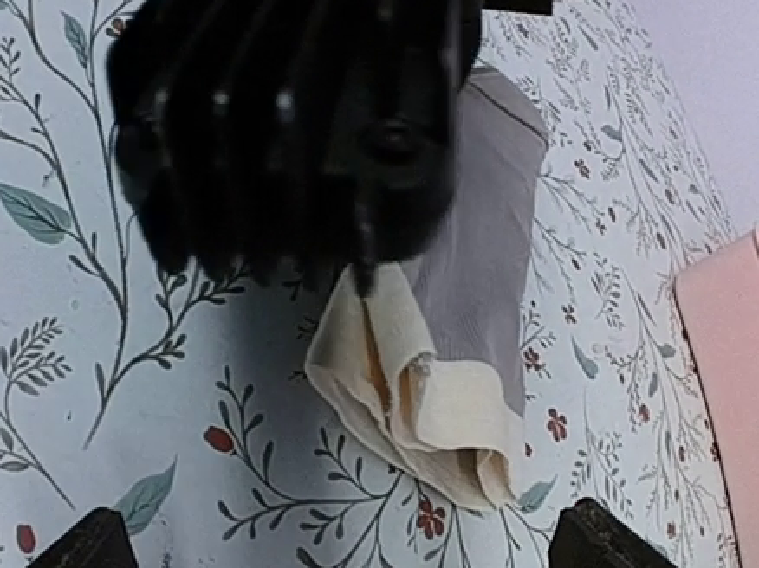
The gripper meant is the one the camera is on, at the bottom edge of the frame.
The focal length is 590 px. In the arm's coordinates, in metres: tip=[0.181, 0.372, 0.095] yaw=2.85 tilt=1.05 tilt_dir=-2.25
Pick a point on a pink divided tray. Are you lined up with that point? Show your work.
Pink divided tray: at (754, 302)
Going straight down, the gripper lands at: (180, 532)
Gap right in the picture ≈ 0.357 m
Gap up in the picture ≈ 0.115 m
Picture right, in the arm's axes = (cos(yaw), sin(yaw)) = (cos(2.85), sin(2.85)) = (-0.958, 0.287)
Picture up, in the arm's axes = (-sin(yaw), cos(yaw)) = (-0.287, -0.958)
Move = gap right · picture right + gap up · picture up = 0.357 · (-0.958, 0.287) + 0.115 · (-0.287, -0.958) = (-0.375, -0.008) m
New position = tip + move = (0.181, 0.372) + (-0.375, -0.008) = (-0.194, 0.364) m
Distance to move = √((-0.375)² + (-0.008)²) = 0.375 m
Lined up (within 0.02 m)? 0.375 ≥ 0.02, so no
